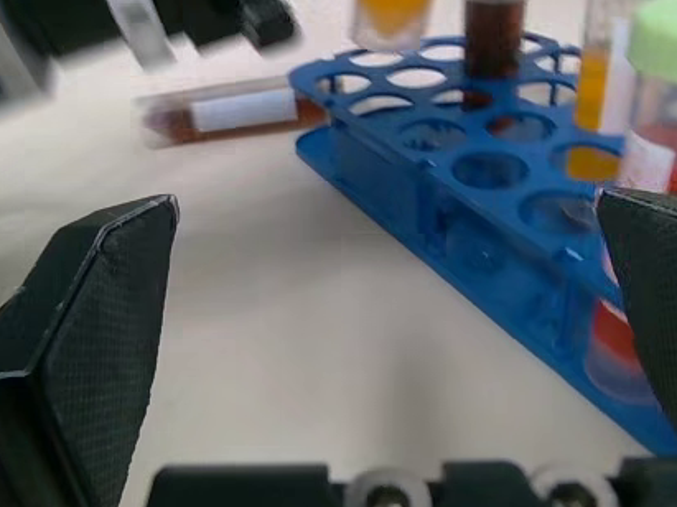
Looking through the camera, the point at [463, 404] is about 0.201 meters away.
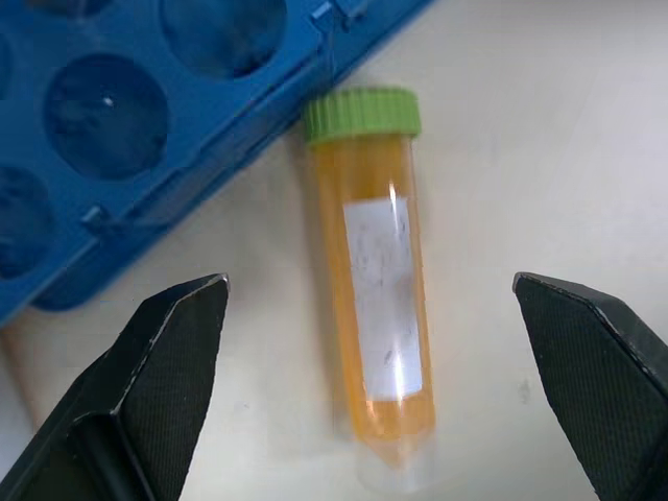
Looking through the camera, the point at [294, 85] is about 0.104 meters away.
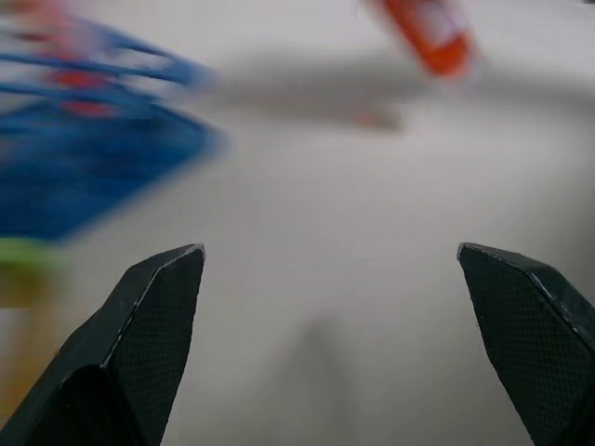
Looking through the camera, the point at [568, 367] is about 0.061 meters away.
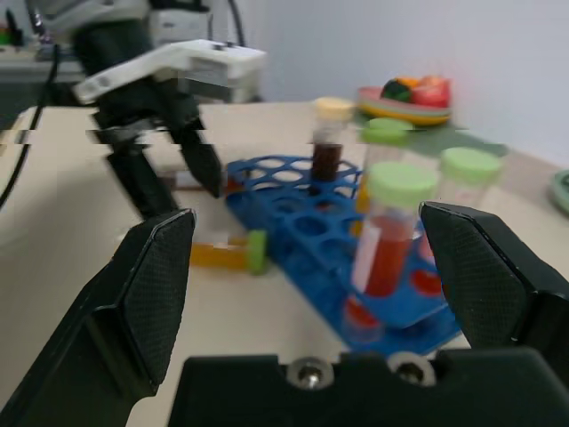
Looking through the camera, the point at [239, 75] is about 0.185 meters away.
